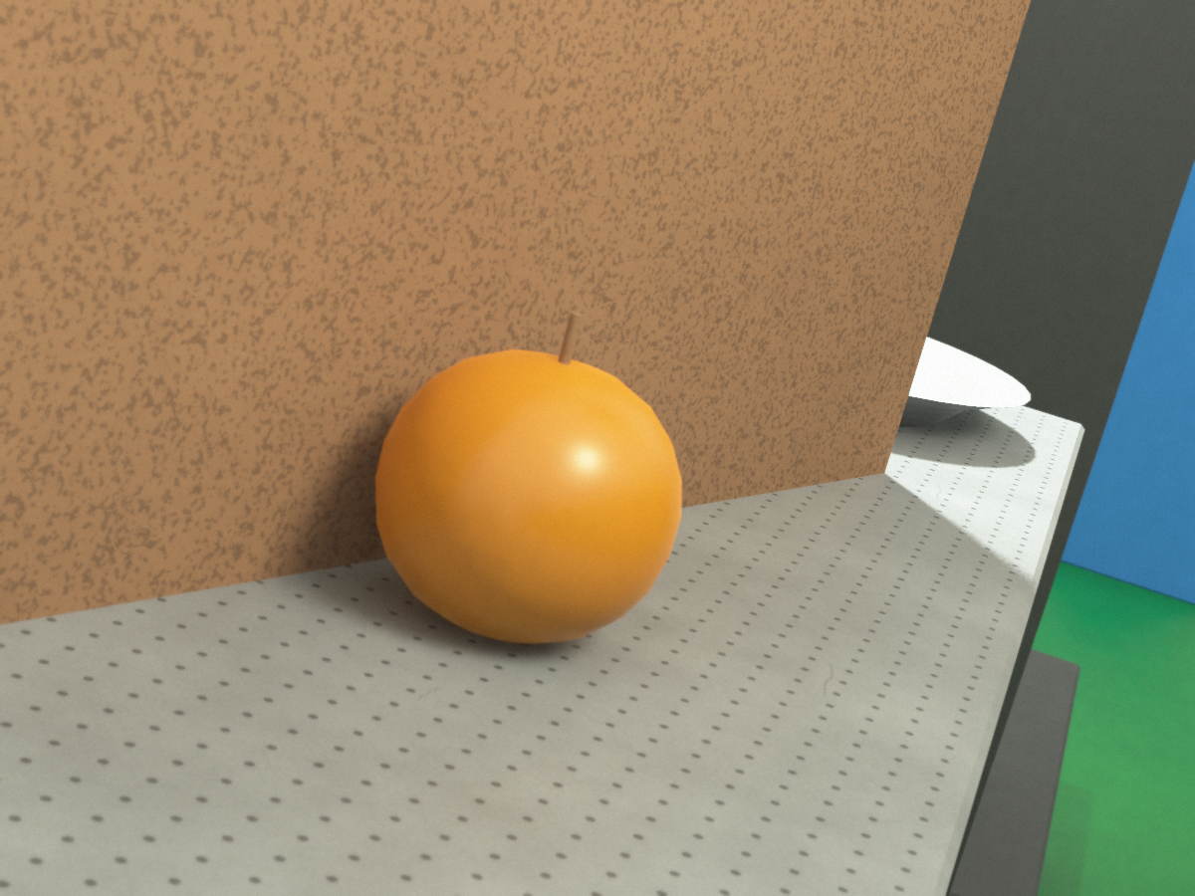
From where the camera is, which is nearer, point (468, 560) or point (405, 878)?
point (405, 878)

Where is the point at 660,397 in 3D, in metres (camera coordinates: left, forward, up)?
(-0.016, 0.524, 0.012)

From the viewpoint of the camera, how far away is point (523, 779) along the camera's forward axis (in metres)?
0.361

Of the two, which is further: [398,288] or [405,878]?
[398,288]

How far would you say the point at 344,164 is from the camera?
39.6 cm

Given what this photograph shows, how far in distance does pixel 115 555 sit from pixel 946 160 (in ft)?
1.020

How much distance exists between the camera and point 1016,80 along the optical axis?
1011 mm

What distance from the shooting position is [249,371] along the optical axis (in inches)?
15.57

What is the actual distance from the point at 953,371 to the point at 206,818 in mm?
511

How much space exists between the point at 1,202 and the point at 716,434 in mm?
257

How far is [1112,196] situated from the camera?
1008 mm

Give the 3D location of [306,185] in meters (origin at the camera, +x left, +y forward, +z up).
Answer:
(0.054, 0.390, 0.048)

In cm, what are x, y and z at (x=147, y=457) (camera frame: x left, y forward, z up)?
(8.1, 38.1, -0.2)

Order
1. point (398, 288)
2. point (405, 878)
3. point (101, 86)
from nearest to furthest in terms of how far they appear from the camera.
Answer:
point (405, 878)
point (101, 86)
point (398, 288)

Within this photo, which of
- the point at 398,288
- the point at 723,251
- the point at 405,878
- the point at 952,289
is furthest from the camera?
the point at 952,289

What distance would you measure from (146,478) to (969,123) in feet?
1.030

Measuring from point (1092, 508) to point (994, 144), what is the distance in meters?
2.744

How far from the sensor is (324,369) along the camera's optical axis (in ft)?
1.356

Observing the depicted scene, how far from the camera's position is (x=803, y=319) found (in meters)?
0.571

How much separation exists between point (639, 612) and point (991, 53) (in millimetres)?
233

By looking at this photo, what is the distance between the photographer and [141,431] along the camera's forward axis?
37.8cm

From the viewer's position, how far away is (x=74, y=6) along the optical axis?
331mm

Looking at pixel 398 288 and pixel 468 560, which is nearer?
pixel 468 560
